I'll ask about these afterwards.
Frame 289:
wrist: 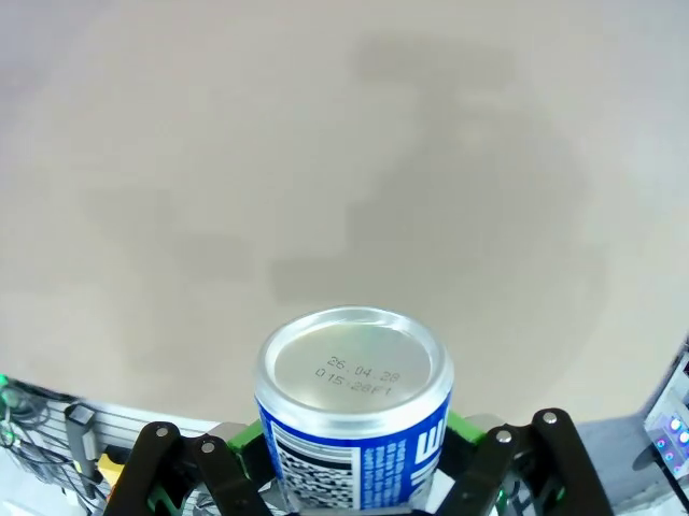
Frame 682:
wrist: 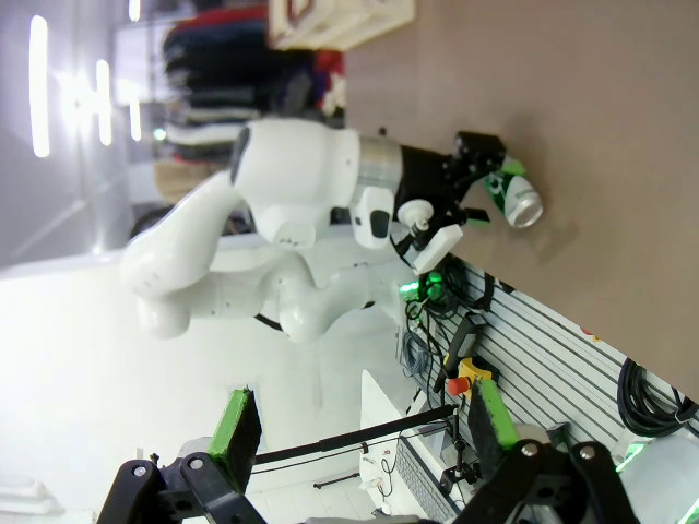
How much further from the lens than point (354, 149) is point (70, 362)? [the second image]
Around 100.3 centimetres deeper.
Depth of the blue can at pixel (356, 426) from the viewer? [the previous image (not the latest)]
8.2 centimetres, roughly.
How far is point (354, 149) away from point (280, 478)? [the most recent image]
It comes to 192.1 centimetres.
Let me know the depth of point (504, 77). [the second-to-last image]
It's about 15.8 centimetres away.
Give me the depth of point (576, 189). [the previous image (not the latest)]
It's 18.4 centimetres away.
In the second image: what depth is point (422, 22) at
That's 59.9 centimetres.
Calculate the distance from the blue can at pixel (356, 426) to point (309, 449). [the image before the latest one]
~1.5 centimetres
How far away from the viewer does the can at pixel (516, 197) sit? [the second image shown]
The depth is 44.5 centimetres.
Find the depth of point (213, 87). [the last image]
It's roughly 147.3 centimetres from the lens.
